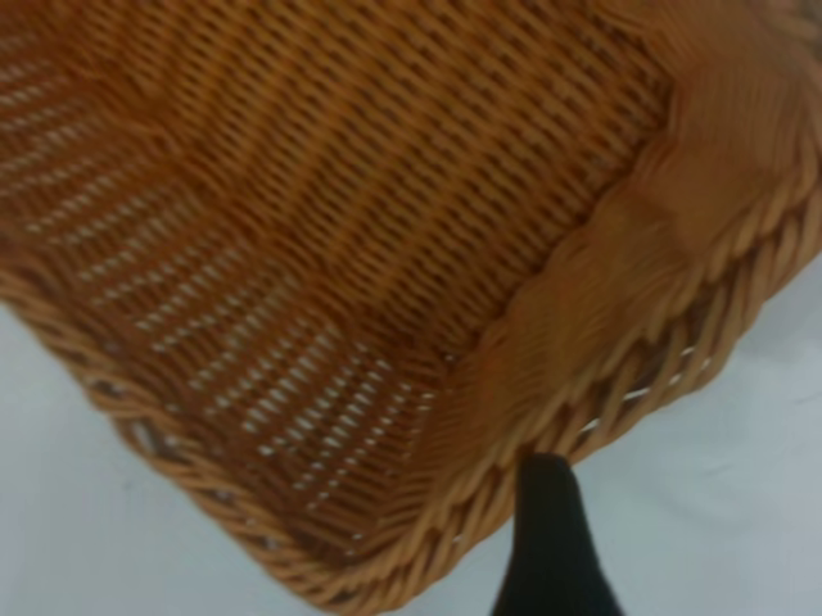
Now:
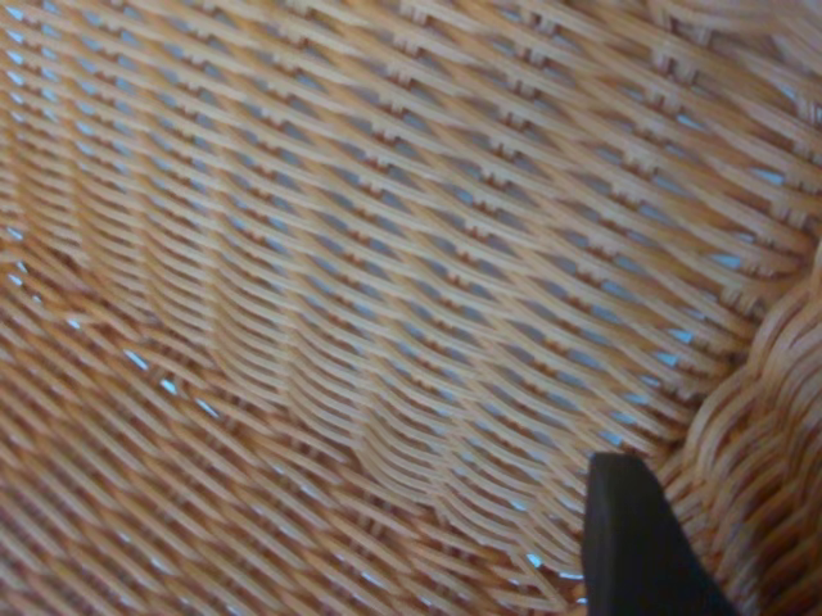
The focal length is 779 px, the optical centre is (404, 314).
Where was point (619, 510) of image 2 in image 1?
on the gripper
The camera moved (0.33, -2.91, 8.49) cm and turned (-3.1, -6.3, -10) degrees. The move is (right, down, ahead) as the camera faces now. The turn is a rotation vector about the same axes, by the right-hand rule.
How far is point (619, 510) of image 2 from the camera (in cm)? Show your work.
Match in image 1: it moves with the camera, so can't triangulate
Depth: about 10.4 cm
